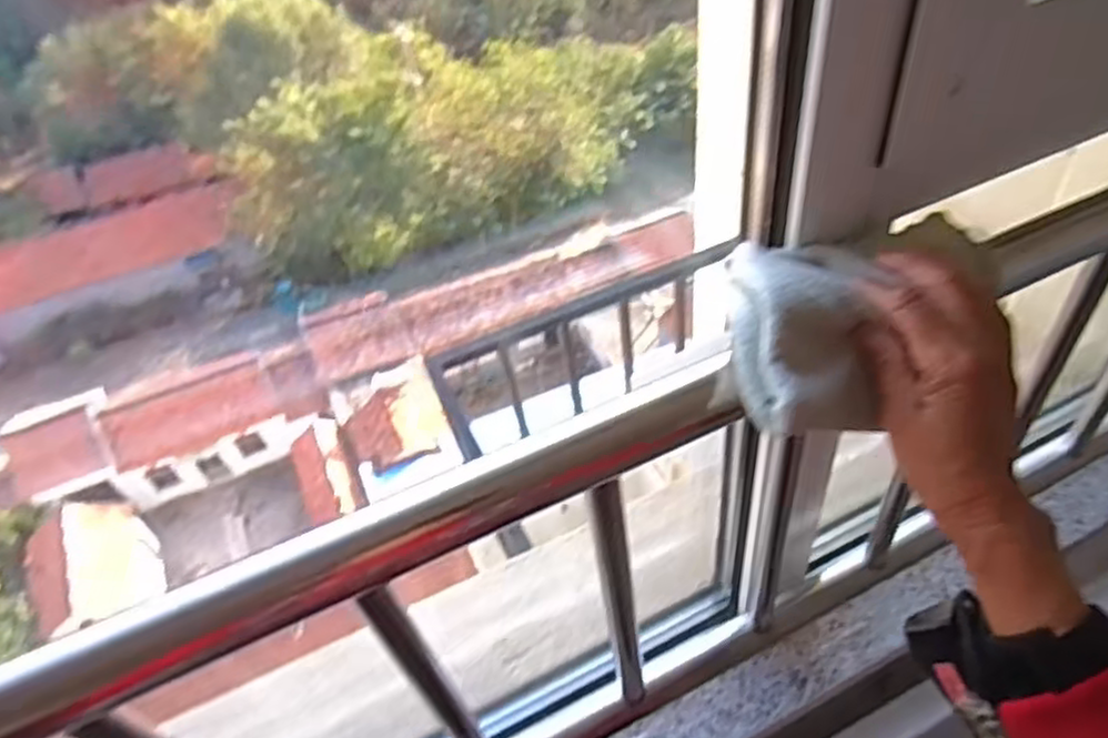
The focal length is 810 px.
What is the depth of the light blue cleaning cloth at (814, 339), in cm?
41.4
